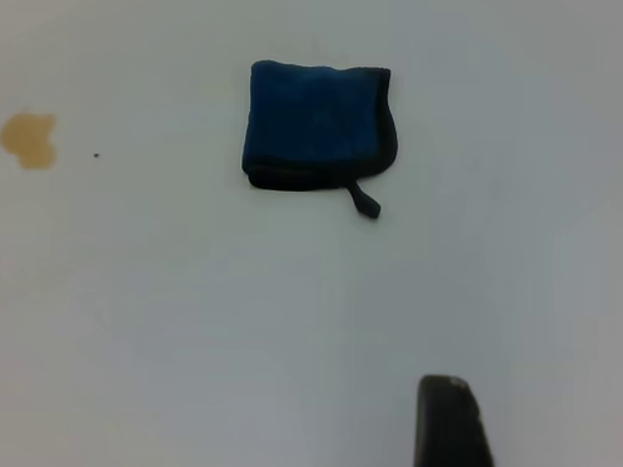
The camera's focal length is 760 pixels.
Question: If the light-brown tea stain were picked up and set down at the blue rag, which way would it have moved across the image: left or right?
Answer: Right

Question: Check this for me: is the light-brown tea stain narrower than 9 centimeters?
Answer: Yes

